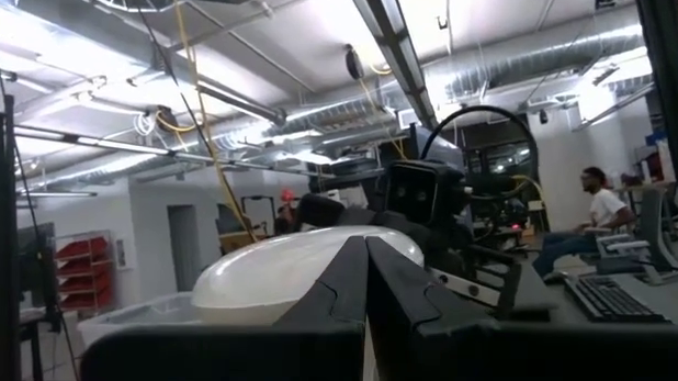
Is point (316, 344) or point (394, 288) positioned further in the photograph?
point (394, 288)

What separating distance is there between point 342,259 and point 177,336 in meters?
0.053

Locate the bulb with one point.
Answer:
[302, 278]

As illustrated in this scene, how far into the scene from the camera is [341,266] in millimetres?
81

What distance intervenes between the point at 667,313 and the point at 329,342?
4.653 ft

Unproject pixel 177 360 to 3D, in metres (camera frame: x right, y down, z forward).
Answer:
(-0.016, 0.017, 0.036)

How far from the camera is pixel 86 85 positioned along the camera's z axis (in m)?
2.904

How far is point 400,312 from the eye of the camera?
0.069m

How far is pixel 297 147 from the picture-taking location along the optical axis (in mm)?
5442

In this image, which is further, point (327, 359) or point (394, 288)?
point (394, 288)

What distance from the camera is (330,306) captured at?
0.204 ft

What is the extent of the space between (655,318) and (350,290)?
1343mm

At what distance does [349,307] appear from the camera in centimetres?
6.3

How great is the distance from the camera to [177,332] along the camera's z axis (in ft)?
0.113

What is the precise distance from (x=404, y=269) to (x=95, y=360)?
0.059m

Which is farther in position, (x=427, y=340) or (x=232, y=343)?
(x=427, y=340)

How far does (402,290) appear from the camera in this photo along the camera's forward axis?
0.072 metres

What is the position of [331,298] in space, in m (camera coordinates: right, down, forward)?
(-0.001, 0.020, 0.066)
